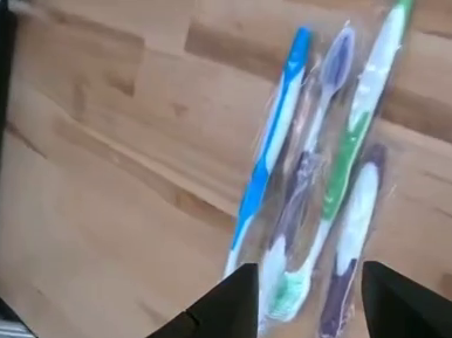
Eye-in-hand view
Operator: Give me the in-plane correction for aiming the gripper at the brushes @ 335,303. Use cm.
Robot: right: 2.0 cm / down: 6.8 cm
